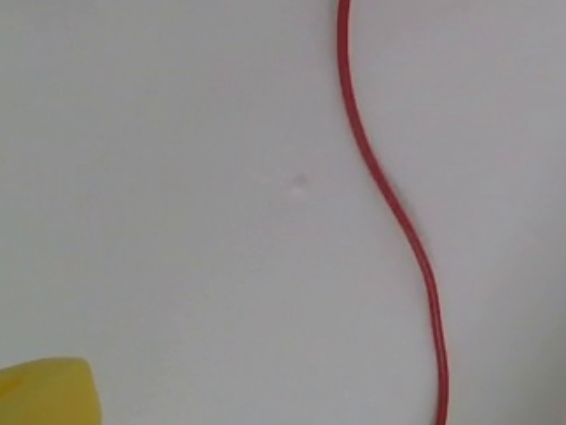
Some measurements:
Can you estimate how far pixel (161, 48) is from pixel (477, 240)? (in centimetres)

The straight-line distance between pixel (477, 240) and pixel (161, 48) is 11.5 cm.

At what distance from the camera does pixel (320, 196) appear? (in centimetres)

Looking through the camera, pixel (320, 196) is about 19.5 cm away.

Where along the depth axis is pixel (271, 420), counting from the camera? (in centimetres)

The range from the camera to pixel (271, 420) is 20.4 cm.

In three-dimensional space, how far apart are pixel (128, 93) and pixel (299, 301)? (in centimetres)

The direct distance between pixel (128, 93) and pixel (299, 301) works out to 7.5 cm.

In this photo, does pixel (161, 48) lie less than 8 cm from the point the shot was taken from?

No.

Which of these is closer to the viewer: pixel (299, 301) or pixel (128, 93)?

Of the two, pixel (299, 301) and pixel (128, 93), the one nearest the camera is pixel (128, 93).

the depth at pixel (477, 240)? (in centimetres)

Looking through the camera, pixel (477, 240) is about 21.7 cm away.

